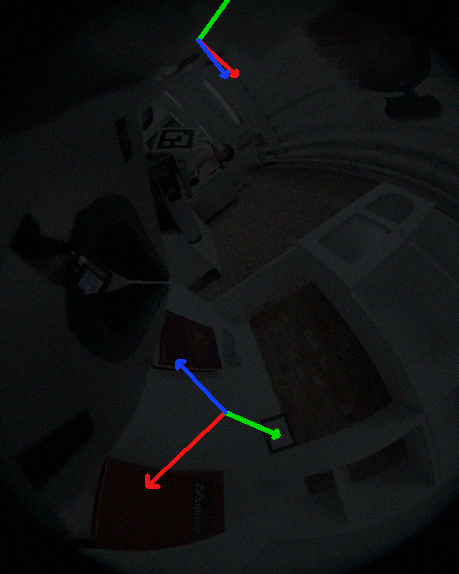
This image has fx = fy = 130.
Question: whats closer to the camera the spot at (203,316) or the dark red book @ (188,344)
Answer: The dark red book @ (188,344) is nearer.

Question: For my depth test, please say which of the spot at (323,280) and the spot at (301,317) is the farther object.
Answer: Looks like the spot at (301,317).

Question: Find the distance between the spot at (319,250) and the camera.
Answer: 45.4 centimeters.

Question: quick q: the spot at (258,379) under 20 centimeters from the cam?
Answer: no

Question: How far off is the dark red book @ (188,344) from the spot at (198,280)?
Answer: They're about 107.4 centimeters apart.

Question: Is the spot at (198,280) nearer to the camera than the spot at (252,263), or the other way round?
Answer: Pretty sure it's the spot at (252,263).

